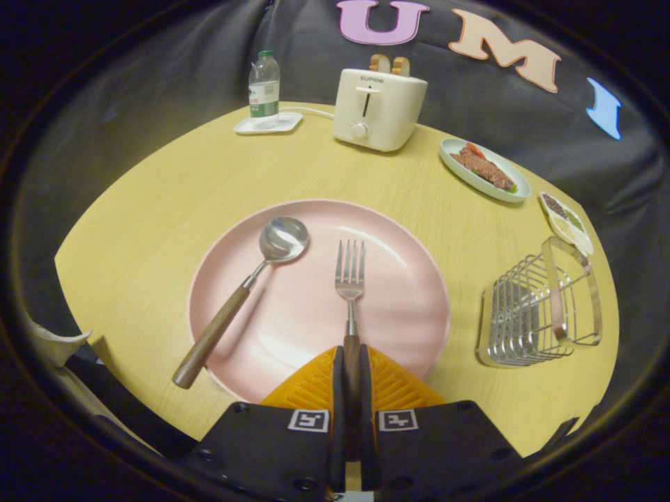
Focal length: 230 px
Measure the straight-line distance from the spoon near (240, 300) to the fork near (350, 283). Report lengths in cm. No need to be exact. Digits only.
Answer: 9
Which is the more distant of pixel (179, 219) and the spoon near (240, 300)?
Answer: pixel (179, 219)
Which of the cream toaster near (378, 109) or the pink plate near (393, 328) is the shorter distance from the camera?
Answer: pink plate
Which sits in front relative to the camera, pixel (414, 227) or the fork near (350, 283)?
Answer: fork near (350, 283)
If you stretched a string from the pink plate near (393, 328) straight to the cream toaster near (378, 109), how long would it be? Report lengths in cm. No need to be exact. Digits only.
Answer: 35
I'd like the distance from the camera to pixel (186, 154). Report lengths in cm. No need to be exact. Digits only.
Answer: 37
